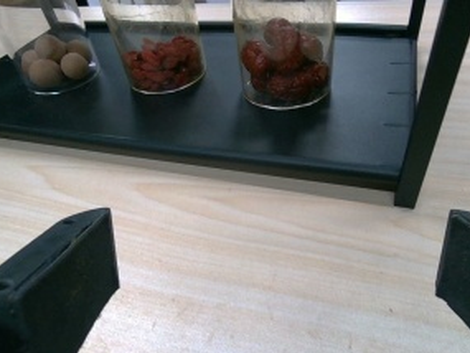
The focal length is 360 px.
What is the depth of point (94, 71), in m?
0.312
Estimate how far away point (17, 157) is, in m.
0.253
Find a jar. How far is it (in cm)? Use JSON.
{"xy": [284, 28], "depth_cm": 21.0}
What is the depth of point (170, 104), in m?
0.266
